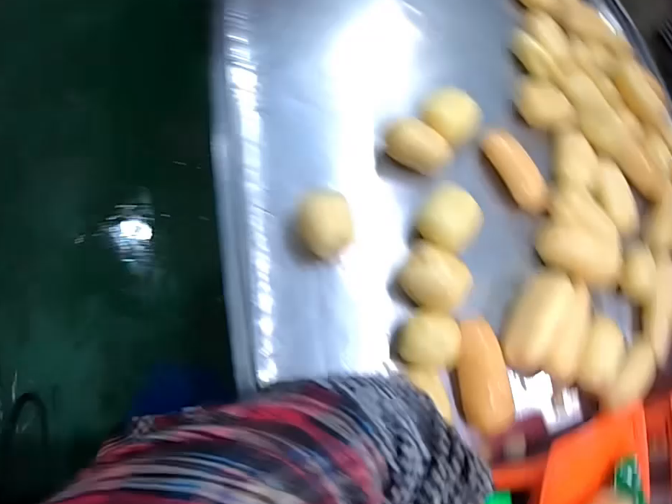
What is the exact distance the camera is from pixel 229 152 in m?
0.581

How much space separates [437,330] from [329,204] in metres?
0.208

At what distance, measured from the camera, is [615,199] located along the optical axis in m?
0.670

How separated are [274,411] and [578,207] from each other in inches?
23.41

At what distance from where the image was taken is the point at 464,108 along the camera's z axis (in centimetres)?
65.5

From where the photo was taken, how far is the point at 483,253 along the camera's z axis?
64.6 cm

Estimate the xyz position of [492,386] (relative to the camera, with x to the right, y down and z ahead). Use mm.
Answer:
(208, 172, 540)

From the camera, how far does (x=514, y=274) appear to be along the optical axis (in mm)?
640

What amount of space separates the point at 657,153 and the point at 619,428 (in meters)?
0.606

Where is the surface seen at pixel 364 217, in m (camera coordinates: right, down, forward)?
(0.121, -0.147, 1.888)

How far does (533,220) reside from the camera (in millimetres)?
666

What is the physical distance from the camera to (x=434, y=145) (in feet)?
1.990

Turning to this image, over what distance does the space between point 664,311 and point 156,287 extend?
1.381 meters

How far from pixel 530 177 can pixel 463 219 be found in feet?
0.560

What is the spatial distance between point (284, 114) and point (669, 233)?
2.486ft

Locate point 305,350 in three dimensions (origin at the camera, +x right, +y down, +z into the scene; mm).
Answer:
(-37, 122, 544)

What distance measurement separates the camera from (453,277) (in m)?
0.565

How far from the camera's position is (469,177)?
678 millimetres
